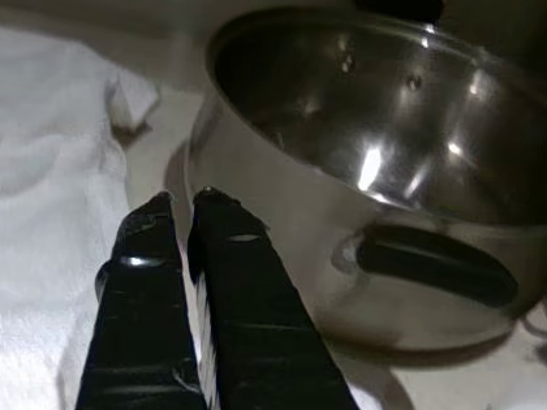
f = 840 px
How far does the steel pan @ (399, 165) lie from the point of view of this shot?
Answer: 61.5 centimetres
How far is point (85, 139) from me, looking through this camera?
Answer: 56.2 centimetres
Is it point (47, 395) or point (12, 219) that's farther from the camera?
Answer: Point (12, 219)
